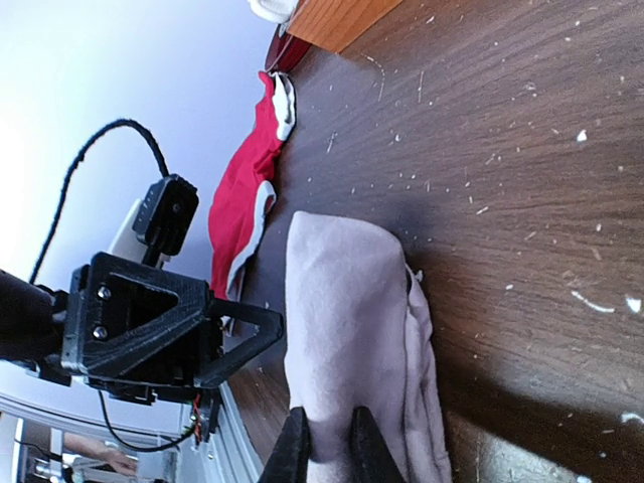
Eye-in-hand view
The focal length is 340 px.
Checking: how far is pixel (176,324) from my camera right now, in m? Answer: About 0.14 m
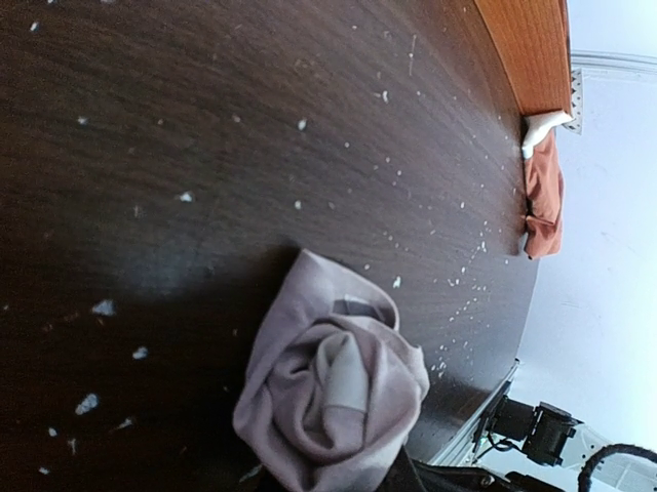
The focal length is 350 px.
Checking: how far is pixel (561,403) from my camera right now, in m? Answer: About 0.61 m
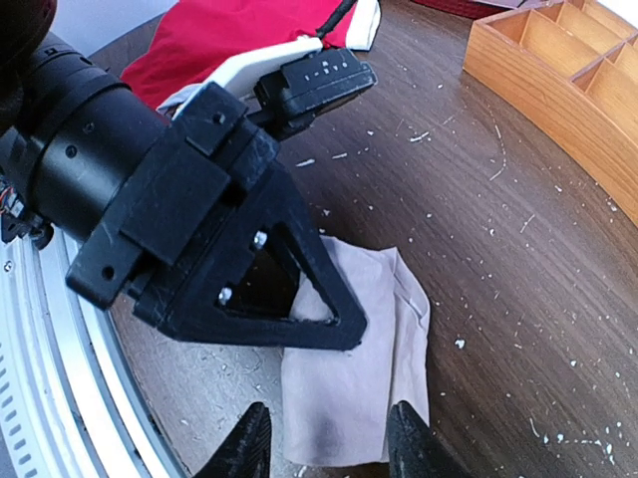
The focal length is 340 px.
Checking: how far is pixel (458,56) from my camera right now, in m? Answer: About 0.26 m
